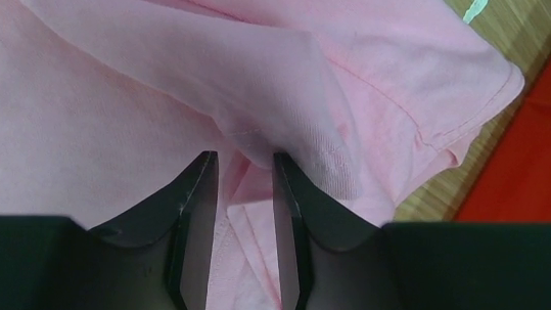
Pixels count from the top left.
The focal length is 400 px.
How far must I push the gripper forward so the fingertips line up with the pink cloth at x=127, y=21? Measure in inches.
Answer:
About 0.9 in along the axis.
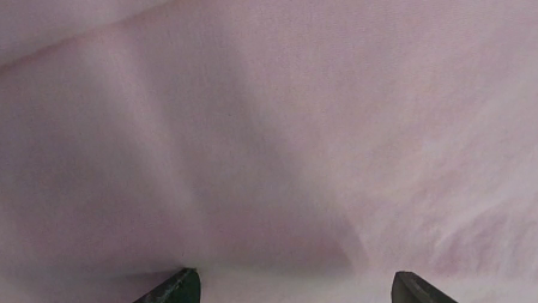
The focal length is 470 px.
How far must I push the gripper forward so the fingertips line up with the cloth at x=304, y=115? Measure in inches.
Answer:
About 1.5 in along the axis.
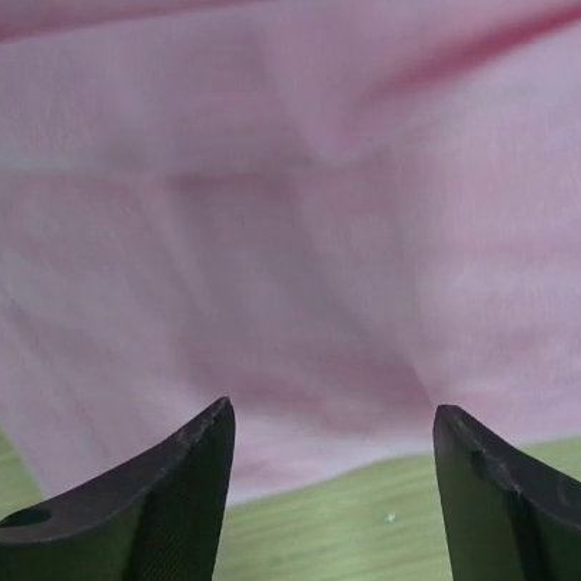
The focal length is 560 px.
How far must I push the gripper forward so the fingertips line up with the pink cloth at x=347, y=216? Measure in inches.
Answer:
About 1.5 in along the axis.
